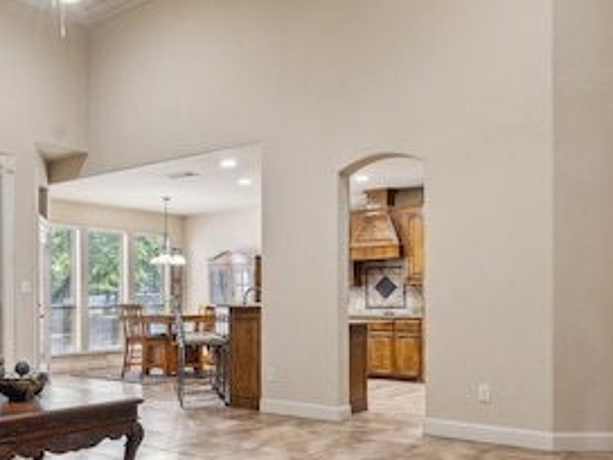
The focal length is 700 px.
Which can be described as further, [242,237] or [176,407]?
[242,237]

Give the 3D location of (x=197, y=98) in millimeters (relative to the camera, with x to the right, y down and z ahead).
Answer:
(-1169, -1366, 7348)

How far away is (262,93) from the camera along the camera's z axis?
693 centimetres

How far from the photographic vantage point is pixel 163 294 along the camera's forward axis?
41.4 ft

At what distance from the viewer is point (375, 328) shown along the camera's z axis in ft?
33.4

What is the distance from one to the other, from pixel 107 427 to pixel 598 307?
3639mm

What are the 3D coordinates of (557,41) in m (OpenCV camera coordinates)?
(1.67, -1.29, 5.59)

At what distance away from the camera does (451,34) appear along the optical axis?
6.01m

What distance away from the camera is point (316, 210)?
6501 mm

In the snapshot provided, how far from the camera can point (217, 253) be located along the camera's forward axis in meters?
12.6

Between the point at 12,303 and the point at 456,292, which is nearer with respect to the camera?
the point at 456,292

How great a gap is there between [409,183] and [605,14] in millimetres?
4947

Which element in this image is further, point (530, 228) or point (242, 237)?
point (242, 237)

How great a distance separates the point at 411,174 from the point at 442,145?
370cm

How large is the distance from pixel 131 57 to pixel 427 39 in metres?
3.41

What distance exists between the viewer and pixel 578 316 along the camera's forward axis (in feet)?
17.9

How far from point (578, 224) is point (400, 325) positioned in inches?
188

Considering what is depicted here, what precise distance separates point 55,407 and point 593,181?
409 centimetres

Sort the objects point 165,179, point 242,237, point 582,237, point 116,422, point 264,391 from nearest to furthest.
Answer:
point 116,422 → point 582,237 → point 264,391 → point 165,179 → point 242,237

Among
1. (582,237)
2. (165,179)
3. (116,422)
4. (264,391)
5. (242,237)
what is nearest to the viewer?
(116,422)

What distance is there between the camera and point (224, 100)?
716cm

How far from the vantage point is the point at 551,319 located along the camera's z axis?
5.42 m

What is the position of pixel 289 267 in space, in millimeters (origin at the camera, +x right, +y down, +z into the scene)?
(-189, 356, 6591)
